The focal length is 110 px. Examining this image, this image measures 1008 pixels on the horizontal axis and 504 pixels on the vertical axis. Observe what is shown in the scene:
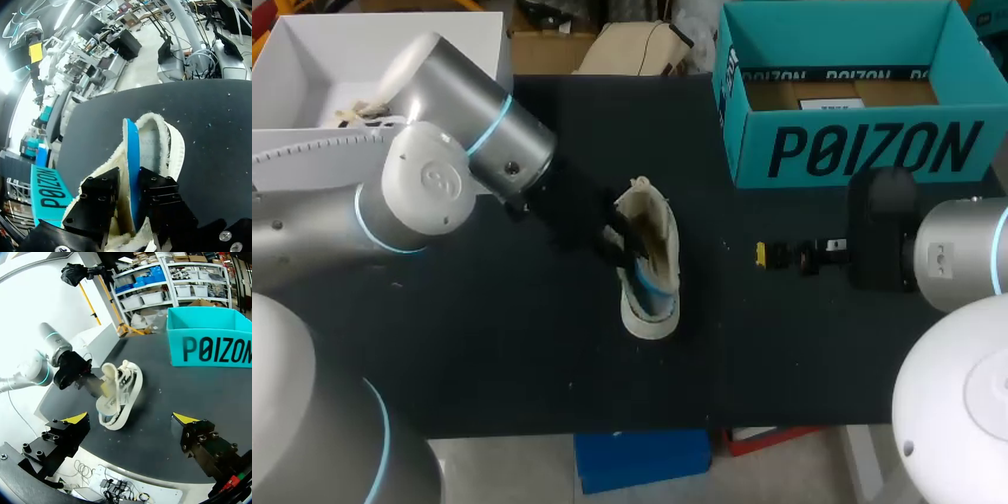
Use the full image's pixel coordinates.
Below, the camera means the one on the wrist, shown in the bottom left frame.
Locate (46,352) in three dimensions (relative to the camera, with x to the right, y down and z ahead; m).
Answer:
(-0.256, -0.081, 0.280)

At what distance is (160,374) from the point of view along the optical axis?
40.1cm

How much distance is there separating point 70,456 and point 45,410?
2.237 ft

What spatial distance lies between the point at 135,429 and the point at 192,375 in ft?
0.870

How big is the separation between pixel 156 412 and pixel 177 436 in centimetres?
22.9

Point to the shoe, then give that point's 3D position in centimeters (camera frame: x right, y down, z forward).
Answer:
[120,390], at (-1.7, 3.7, 31.6)

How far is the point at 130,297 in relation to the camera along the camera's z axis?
73.99 inches

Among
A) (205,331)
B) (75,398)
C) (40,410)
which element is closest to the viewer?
(205,331)

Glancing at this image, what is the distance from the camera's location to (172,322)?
49.9 cm

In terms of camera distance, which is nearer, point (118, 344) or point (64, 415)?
point (64, 415)

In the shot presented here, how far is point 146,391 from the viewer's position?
1.228 ft

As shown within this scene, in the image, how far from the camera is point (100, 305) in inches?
74.53

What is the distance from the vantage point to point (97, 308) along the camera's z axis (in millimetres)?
1924

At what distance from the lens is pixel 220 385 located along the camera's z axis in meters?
0.265

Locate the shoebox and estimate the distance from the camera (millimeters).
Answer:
(215,349), 269 millimeters

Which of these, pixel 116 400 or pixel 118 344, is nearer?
pixel 116 400

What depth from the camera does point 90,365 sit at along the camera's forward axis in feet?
1.027

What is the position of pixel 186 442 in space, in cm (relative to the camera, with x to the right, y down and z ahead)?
(4.7, 5.2, 6.8)

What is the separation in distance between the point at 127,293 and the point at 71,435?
2.772 meters
